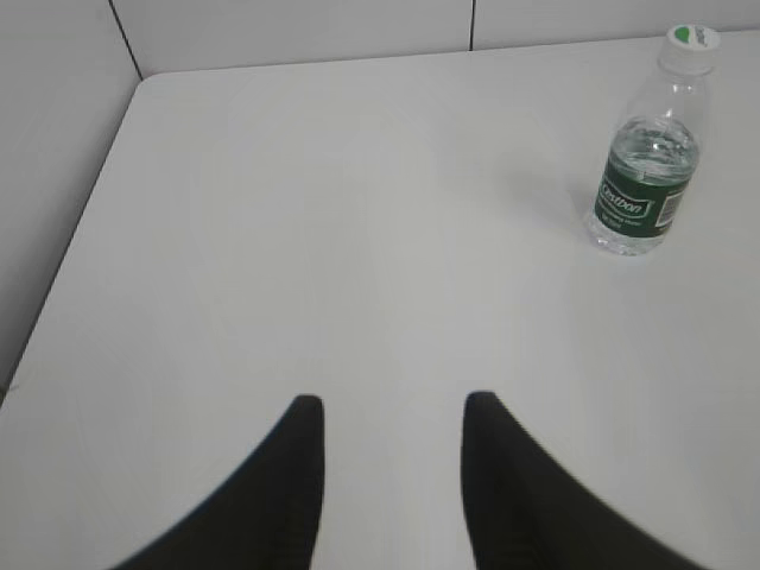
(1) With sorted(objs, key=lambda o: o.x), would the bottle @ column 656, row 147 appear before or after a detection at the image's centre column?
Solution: After
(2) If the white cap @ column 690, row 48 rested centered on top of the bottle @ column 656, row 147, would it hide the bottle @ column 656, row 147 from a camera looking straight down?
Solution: No
